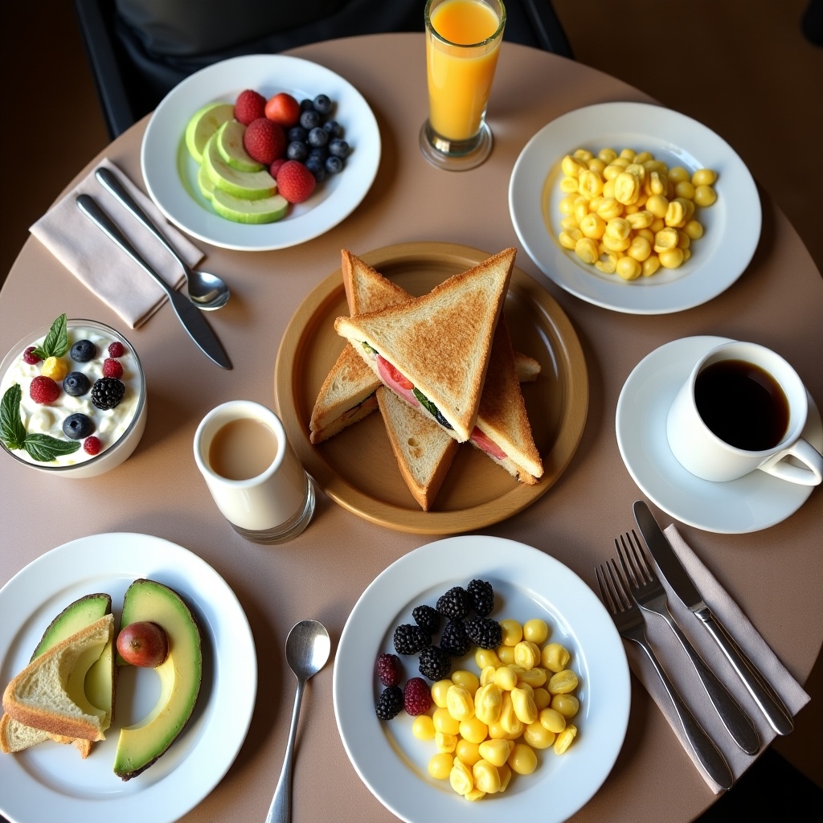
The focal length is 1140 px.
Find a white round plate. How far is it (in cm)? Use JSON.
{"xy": [666, 147], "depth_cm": 102.9}
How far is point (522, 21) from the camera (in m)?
1.20
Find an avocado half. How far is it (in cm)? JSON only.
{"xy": [169, 673], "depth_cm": 82.3}
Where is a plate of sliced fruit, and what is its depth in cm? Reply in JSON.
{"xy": [246, 179], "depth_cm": 98.9}
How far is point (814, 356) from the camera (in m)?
0.95
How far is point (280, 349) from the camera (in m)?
0.94
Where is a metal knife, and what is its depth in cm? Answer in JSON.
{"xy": [710, 620], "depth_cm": 85.1}
